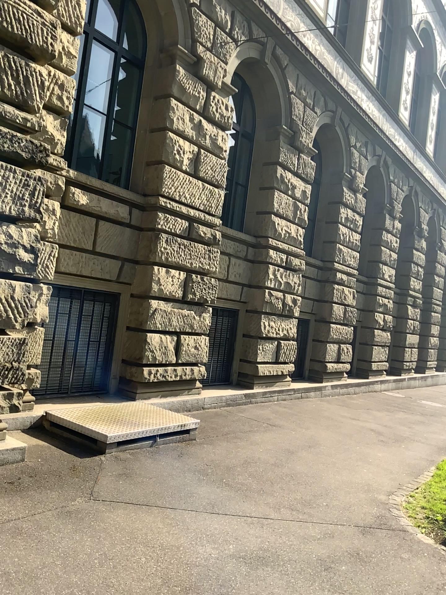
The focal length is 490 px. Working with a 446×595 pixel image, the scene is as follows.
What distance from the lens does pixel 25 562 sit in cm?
293

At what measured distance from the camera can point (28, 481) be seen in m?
4.04

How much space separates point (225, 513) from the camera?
3957 mm

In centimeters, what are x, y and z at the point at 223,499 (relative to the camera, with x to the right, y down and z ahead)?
(1, 177, 419)

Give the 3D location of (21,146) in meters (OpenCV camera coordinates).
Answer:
(-1.83, -1.31, 4.49)

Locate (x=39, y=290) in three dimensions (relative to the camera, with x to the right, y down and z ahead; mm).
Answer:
(-1755, -5, 4754)

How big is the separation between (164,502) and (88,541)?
848 mm

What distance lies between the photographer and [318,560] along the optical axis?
3.39 m

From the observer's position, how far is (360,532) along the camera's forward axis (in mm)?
3844

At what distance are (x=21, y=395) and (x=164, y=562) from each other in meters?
2.34

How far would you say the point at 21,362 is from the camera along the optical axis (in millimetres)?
4609

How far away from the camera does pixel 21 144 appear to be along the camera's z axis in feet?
14.8

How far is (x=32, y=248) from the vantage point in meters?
4.71

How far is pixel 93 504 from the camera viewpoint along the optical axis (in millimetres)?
3809
